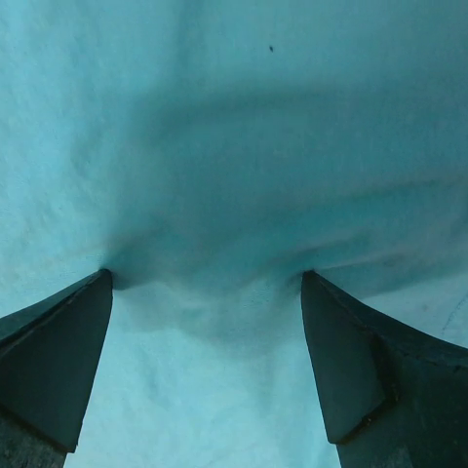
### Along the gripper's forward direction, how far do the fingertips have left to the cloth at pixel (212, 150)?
1.6 centimetres

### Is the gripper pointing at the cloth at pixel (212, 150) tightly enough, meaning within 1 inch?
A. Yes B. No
B.

